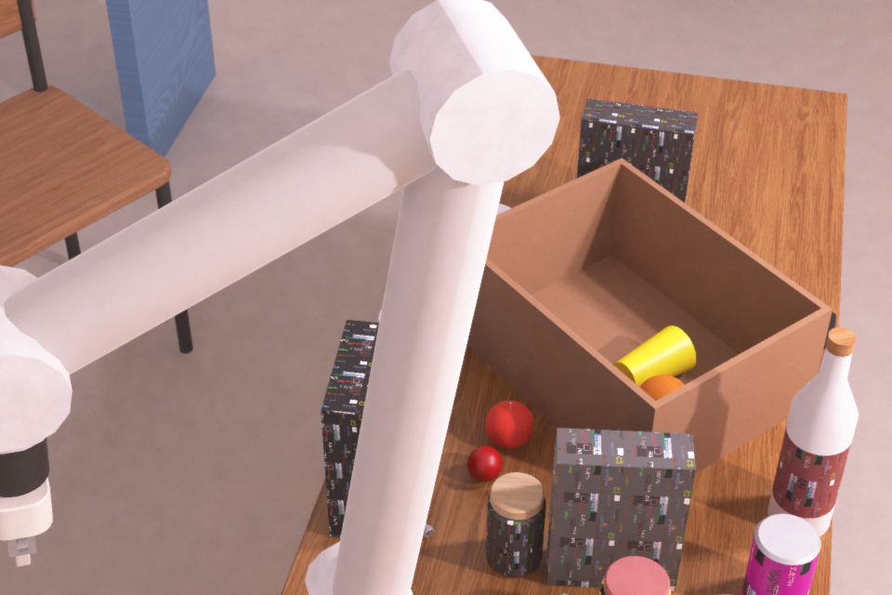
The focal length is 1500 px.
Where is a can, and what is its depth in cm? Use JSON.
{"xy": [781, 557], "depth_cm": 166.4}
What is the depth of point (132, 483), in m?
2.807
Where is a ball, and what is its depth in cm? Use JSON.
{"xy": [484, 464], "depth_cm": 186.3}
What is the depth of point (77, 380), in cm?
301.4
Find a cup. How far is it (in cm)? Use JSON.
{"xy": [659, 356], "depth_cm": 198.1}
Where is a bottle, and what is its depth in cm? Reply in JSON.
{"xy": [818, 439], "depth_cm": 171.1}
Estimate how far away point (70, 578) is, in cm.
263.9
